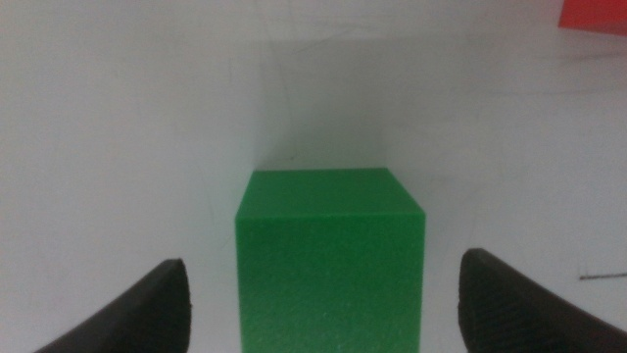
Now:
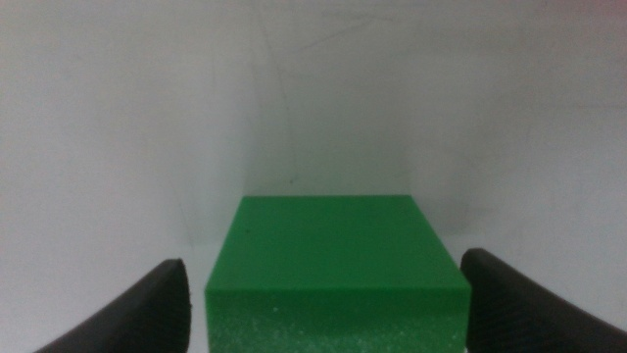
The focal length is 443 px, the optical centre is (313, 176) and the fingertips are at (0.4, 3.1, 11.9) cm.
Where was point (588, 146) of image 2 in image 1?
[525, 126]
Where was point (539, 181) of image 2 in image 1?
[488, 155]
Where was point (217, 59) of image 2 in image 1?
[232, 60]
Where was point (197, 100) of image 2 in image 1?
[216, 93]
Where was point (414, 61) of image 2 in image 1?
[387, 60]
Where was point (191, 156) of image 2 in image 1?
[212, 138]
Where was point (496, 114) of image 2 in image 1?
[451, 101]
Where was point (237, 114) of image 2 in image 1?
[248, 104]
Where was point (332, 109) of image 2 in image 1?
[323, 99]
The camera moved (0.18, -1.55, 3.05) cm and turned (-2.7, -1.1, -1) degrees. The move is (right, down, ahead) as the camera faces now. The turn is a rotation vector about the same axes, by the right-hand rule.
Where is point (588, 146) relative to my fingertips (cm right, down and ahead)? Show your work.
Match in image 1: (525, 126)
Lens distortion: small
With the camera's turn undone = (525, 126) rotated by (2.7, 1.1, 1) degrees = (538, 108)
Parallax in x = 538 - 588 = -50 px
Pixels from centre = 538 - 313 = 225 px
Depth = (focal length × move right - pixels from centre × move ahead) / parallax = (443 × 0.18 - 225 × 3.05) / (-50) = (79.74 - 686.25) / (-50) = -606.51 / (-50) = 12.1 cm
Right of the camera = (x - centre x) × depth / focal length = (588 - 313) × 12.1 / 443 = 7.5 cm
Down from the camera = (y - centre y) × depth / focal length = (146 - 176) × 12.1 / 443 = -0.8 cm
Offset = (right, down, depth) - fingertips = (7.5, -0.8, 12.1) - (0.4, 3.1, 11.9) = (7.1, -3.9, 0.2) cm
Would closing now pinch that exact spot? no
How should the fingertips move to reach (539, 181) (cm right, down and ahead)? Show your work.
Match in image 1: (488, 155)
Lens distortion: small
With the camera's turn undone = (488, 155) rotated by (2.7, 1.1, 1) degrees = (499, 137)
Parallax in y = 137 - 181 = -44 px
Pixels from centre = 137 - 176 = -39 px
Depth = (focal length × move down - pixels from centre × move ahead) / parallax = (443 × (-1.55) - (-39) × 3.05) / (-44) = (-686.65 - (-118.95)) / (-44) = -567.7 / (-44) = 12.9 cm
Right of the camera = (x - centre x) × depth / focal length = (539 - 313) × 12.9 / 443 = 6.6 cm
Down from the camera = (y - centre y) × depth / focal length = (181 - 176) × 12.9 / 443 = 0.1 cm
Offset = (right, down, depth) - fingertips = (6.6, 0.1, 12.9) - (0.4, 3.1, 11.9) = (6.2, -3.0, 1.0) cm
Would closing now pinch that exact spot? no
